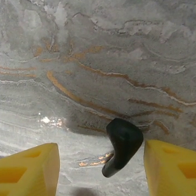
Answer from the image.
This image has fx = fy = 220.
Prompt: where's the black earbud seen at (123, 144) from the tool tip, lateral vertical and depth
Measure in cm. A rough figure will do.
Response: 1 centimetre right / 0 centimetres up / 0 centimetres forward

